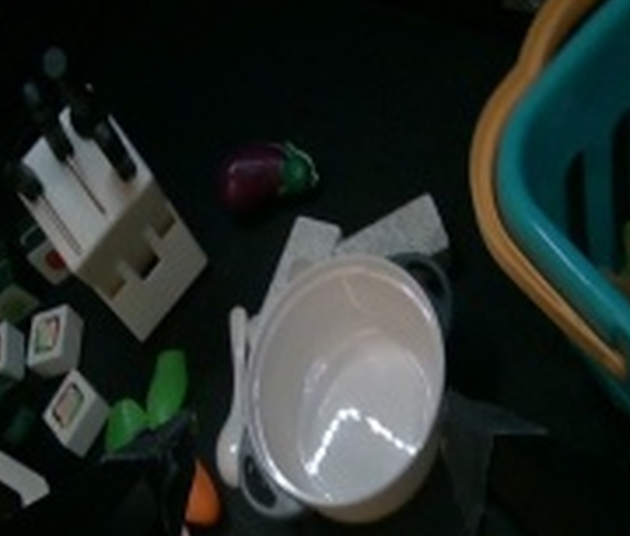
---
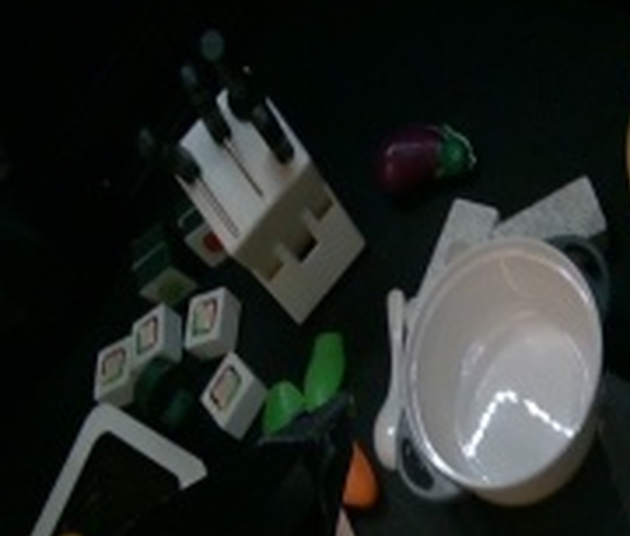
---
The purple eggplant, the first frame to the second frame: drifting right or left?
Right

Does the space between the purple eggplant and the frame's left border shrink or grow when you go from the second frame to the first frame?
Shrink

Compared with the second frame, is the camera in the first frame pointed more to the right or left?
Right

